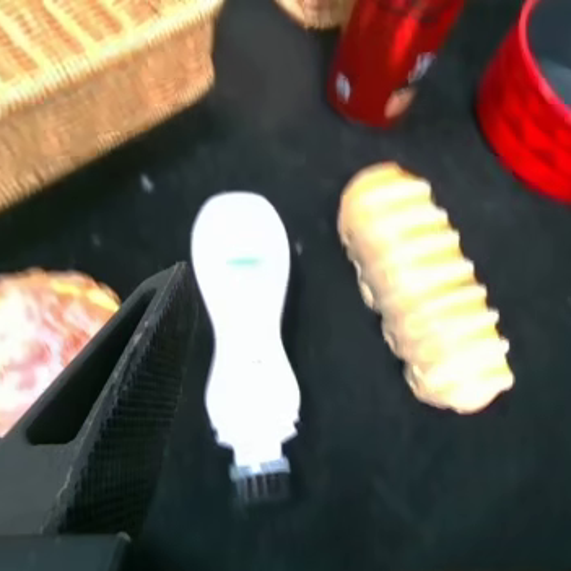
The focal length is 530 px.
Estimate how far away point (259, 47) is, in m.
0.35
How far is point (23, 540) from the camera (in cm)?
6.0
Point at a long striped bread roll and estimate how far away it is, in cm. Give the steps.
Location: (415, 274)
Edge pixels: (363, 171), (481, 407)
Span in the image = √((481 − 363)² + (407 − 171)²) = 264 px
Physical span ≈ 14.6 cm
Depth = focal length × physical span / span in the image = 530 × 14.6 / 264 = 29.3 cm
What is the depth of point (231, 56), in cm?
34.2
